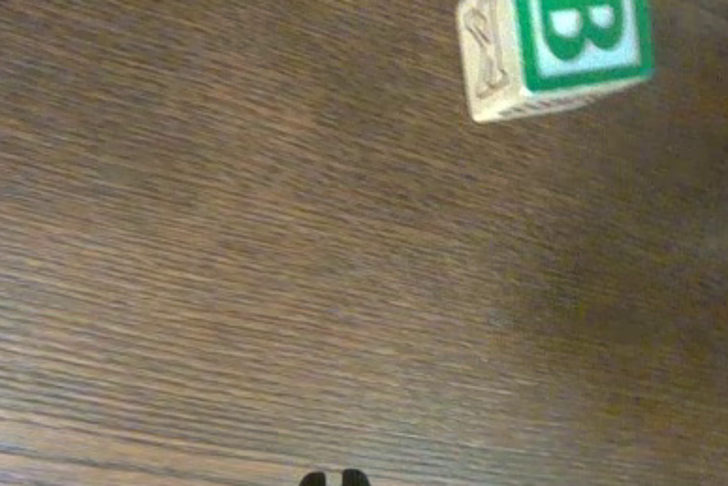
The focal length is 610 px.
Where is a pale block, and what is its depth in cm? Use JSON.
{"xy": [553, 10], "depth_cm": 12.6}
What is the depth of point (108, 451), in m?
0.149
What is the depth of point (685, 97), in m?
0.165
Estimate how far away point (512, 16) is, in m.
0.126
